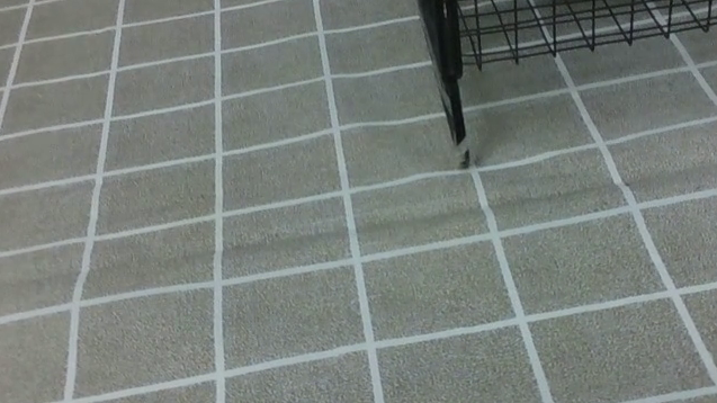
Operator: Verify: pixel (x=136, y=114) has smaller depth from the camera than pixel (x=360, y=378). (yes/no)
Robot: No.
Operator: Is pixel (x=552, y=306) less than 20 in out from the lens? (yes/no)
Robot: Yes.
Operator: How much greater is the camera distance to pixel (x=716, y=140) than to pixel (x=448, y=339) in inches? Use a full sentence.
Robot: Pixel (x=716, y=140) sits deeper in the scene than pixel (x=448, y=339), by 2.1 in.
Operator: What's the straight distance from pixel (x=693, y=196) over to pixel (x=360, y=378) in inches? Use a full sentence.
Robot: Measured point to point, pixel (x=693, y=196) and pixel (x=360, y=378) are 5.2 in apart.
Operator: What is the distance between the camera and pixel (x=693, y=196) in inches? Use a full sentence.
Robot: From where the picture was taken, pixel (x=693, y=196) is about 13.4 in away.
